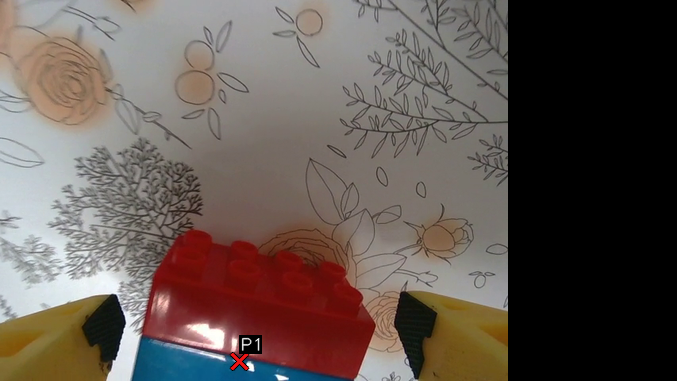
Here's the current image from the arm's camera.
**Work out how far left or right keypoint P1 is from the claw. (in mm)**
left: 6 mm

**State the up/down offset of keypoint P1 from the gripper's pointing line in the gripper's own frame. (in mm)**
down: 8 mm

